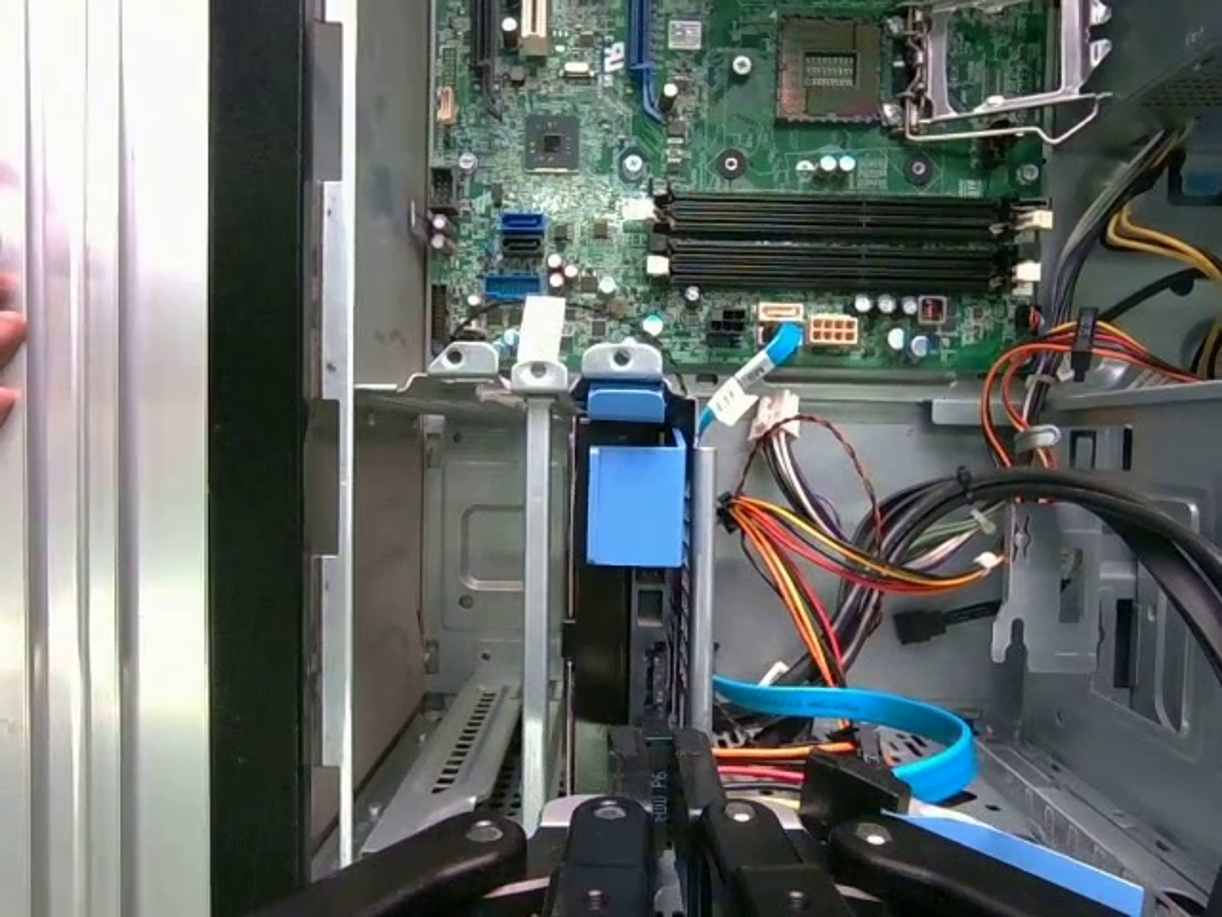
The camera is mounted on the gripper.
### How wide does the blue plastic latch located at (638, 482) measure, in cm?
2.1 cm

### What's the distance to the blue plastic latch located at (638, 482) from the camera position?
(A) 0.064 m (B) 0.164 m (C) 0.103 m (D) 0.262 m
(B)

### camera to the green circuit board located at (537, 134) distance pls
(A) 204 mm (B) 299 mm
(B)

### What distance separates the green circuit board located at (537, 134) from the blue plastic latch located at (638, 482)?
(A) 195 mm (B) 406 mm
(A)

